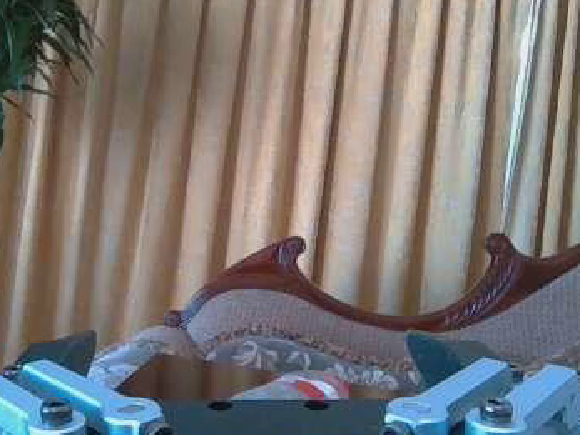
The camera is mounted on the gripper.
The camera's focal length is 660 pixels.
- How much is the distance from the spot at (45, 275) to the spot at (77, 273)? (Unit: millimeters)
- About 144 millimeters, straight-line.
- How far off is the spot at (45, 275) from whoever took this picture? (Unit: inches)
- 96.0 inches.
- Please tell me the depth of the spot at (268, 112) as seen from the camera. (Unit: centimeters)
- Roughly 240.1 centimeters from the viewpoint.
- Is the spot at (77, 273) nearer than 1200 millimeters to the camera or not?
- No
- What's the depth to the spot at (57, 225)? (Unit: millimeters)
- The camera is 2429 millimeters from the spot at (57, 225).
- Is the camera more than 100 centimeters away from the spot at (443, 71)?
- Yes
